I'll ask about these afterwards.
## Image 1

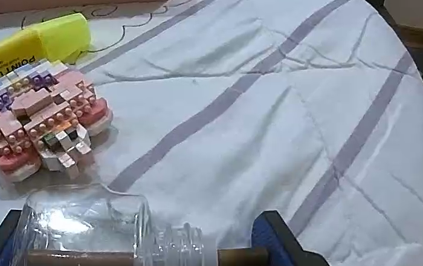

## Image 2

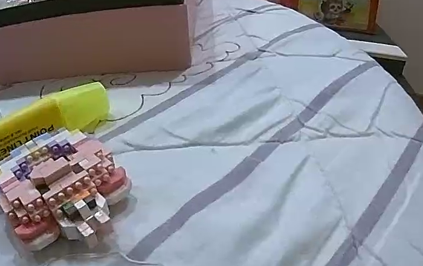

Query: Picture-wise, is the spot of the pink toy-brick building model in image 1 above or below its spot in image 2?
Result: above
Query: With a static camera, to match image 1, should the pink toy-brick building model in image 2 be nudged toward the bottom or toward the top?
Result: toward the top
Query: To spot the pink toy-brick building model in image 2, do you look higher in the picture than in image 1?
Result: no
